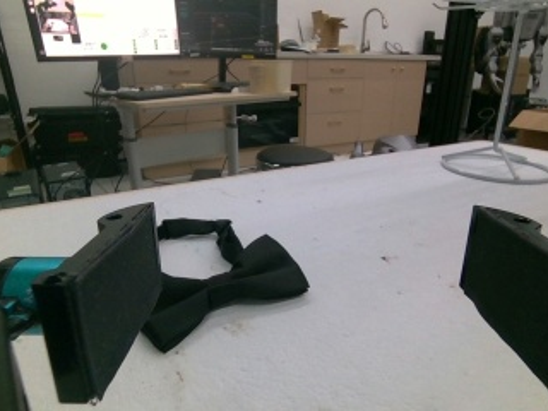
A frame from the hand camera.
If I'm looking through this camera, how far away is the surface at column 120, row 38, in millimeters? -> approx. 1546 mm
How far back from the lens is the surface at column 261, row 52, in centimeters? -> approx. 195.4 cm
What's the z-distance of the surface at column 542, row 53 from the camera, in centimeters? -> approx. 321.4 cm
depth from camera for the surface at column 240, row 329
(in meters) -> approx. 0.203 m
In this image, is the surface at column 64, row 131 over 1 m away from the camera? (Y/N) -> Y
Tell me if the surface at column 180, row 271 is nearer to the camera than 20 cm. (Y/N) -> N
